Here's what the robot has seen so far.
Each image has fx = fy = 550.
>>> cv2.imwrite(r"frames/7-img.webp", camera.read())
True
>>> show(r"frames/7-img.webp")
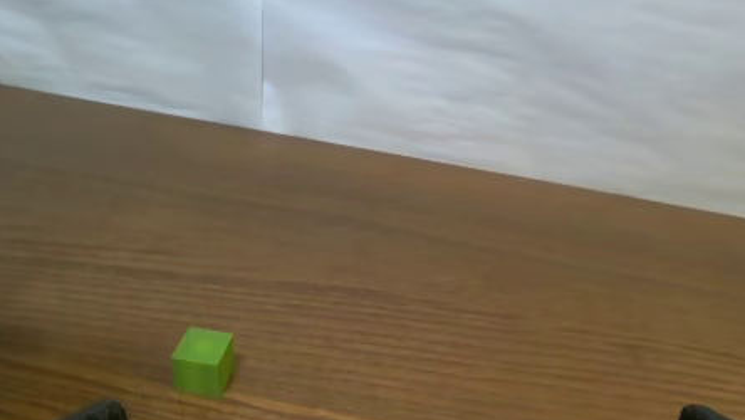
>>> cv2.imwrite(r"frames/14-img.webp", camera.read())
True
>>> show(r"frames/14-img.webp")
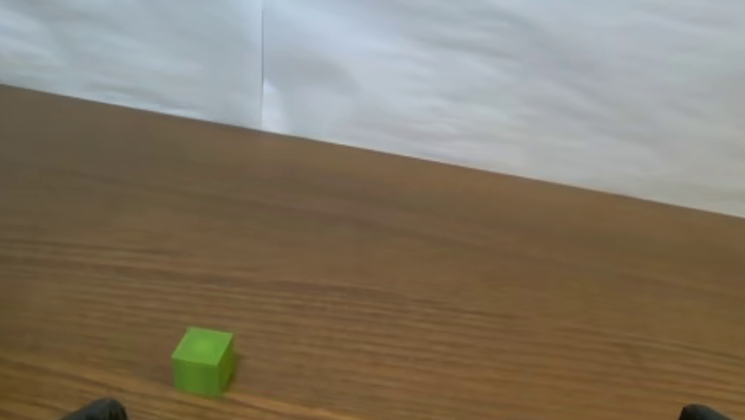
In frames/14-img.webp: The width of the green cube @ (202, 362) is 0.035m.
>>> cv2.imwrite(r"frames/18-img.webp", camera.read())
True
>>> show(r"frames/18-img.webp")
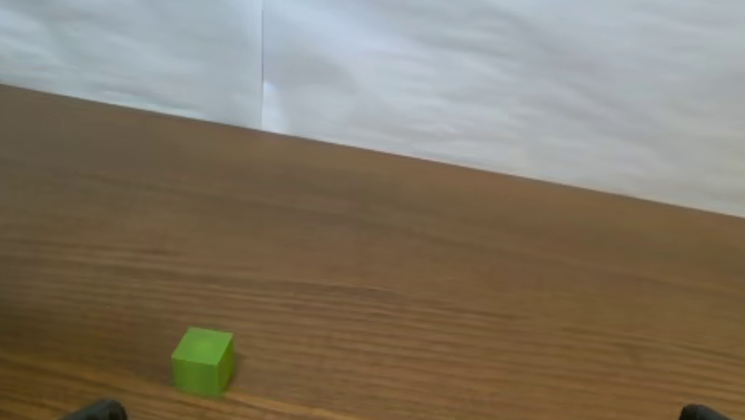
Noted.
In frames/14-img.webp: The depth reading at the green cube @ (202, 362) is 0.303m.
